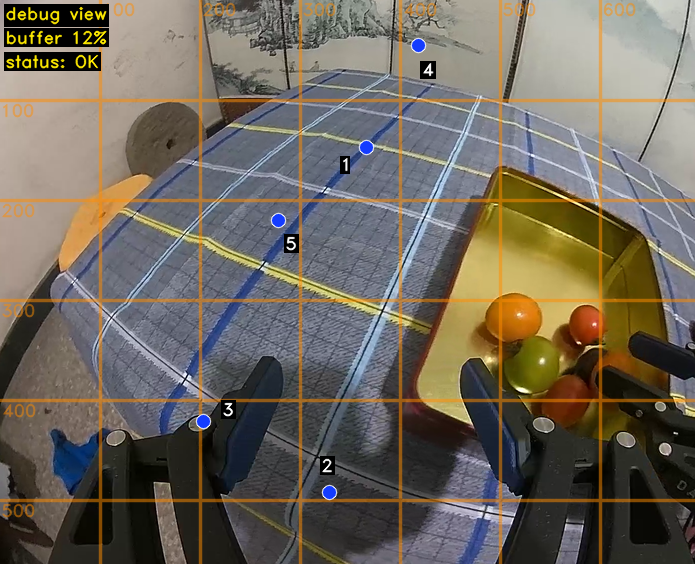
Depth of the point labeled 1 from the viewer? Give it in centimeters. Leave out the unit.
35.7
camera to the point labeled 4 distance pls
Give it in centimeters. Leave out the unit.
82.9
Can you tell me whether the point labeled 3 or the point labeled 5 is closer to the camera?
point labeled 3
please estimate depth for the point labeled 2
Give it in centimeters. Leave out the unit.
14.4
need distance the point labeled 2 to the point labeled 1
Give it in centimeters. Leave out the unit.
35.7
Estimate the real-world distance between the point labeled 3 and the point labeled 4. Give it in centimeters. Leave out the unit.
118.2
